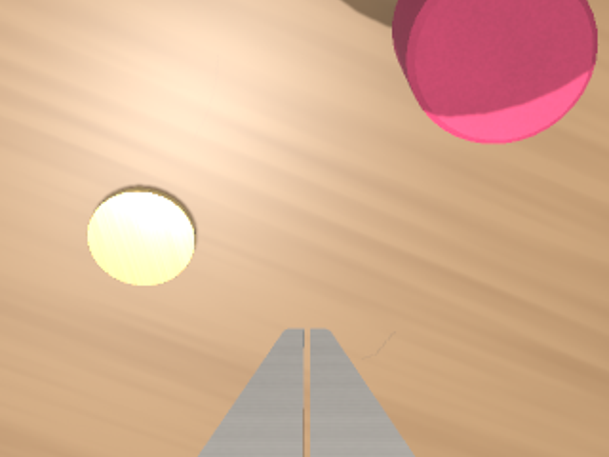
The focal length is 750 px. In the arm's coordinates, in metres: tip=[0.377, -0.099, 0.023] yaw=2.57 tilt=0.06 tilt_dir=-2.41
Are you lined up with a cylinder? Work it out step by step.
Cylinder: pixel (493, 42)
Going straight down, the gripper lands at: (302, 121)
Gap right in the picture ≈ 0.034 m
Gap up in the picture ≈ 0.024 m
Picture right, in the arm's axes = (cos(yaw), sin(yaw)) = (cos(2.57), sin(2.57)) = (-0.841, 0.541)
Picture up, in the arm's axes = (-sin(yaw), cos(yaw)) = (-0.541, -0.841)
Move = gap right * picture right + gap up * picture up = 0.034 * (-0.841, 0.541) + 0.024 * (-0.541, -0.841) = (-0.042, -0.002) m
Goal = tip + move = (0.377, -0.099) + (-0.042, -0.002) = (0.335, -0.101) m
Length of the move = sqrt((-0.042)^2 + (-0.002)^2) = 0.042 m
Lined up (within 0.02 m)? 0.042 >= 0.02, so no
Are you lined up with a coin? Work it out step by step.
Coin: pixel (141, 237)
Going straight down, the gripper lands at: (302, 121)
Gap right in the picture ≈ -0.039 m
Gap up in the picture ≈ -0.028 m
Picture right, in the arm's axes = (cos(yaw), sin(yaw)) = (cos(2.57), sin(2.57)) = (-0.841, 0.541)
Picture up, in the arm's axes = (-sin(yaw), cos(yaw)) = (-0.541, -0.841)
Move = gap right * picture right + gap up * picture up = -0.039 * (-0.841, 0.541) + (-0.028) * (-0.541, -0.841) = (0.048, 0.002) m
Goal = tip + move = (0.377, -0.099) + (0.048, 0.002) = (0.425, -0.097) m
Length of the move = sqrt(0.048^2 + 0.002^2) = 0.048 m
Lined up (within 0.02 m)? 0.048 >= 0.02, so no
